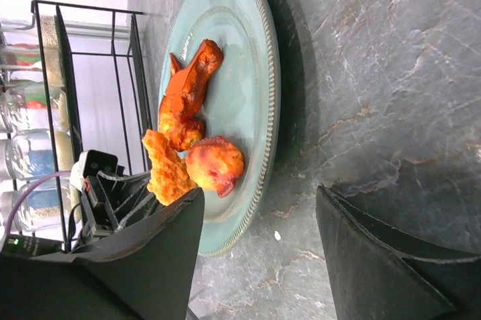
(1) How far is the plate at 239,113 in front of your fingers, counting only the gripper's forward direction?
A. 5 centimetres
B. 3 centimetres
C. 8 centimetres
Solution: C. 8 centimetres
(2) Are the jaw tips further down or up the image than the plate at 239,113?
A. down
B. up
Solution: A. down
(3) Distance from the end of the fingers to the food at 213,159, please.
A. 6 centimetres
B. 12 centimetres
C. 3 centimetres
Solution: A. 6 centimetres
